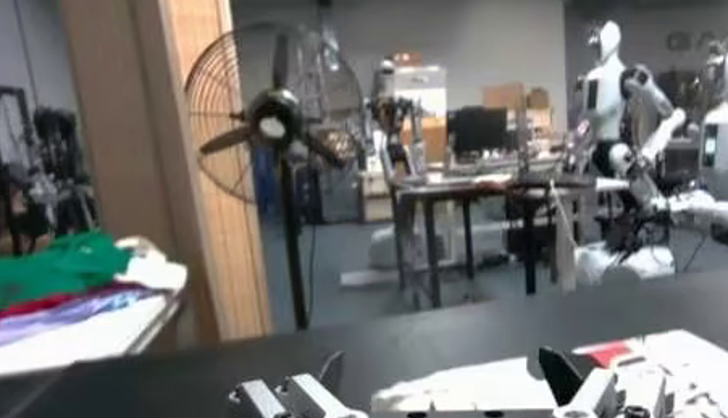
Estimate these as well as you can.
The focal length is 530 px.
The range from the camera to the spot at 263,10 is 7017 millimetres.
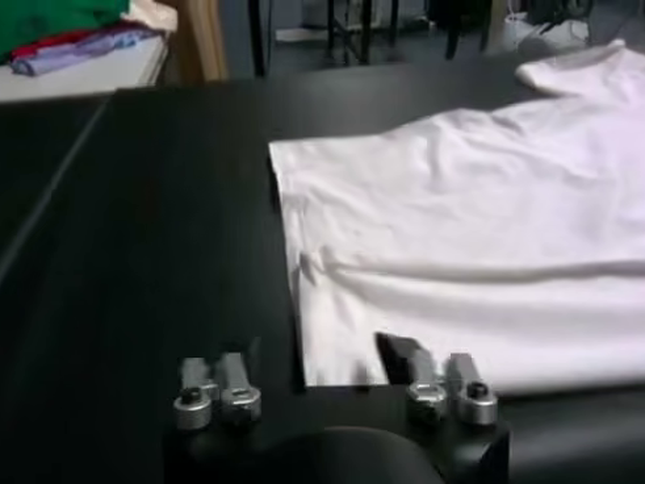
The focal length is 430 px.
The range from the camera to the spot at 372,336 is 280 millimetres.
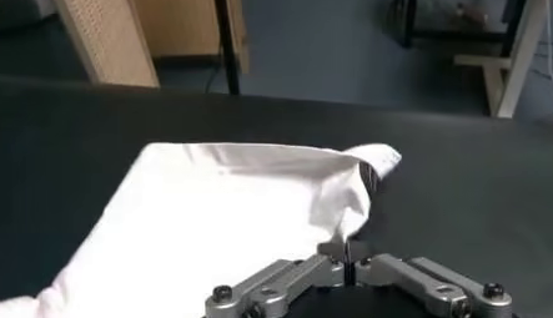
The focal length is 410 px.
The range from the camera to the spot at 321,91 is 1827 millimetres.
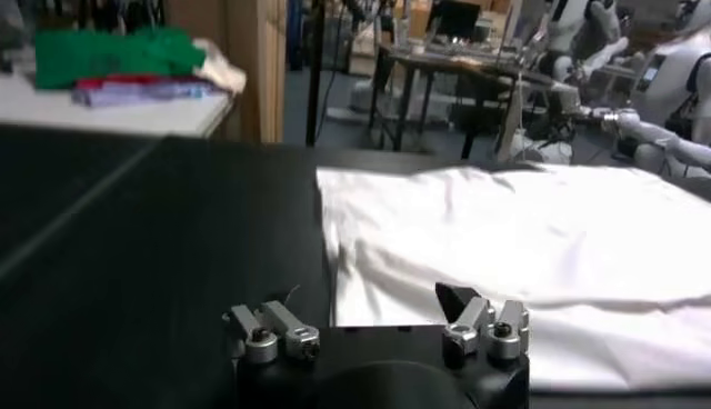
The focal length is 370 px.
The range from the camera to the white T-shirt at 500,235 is 392 millimetres.
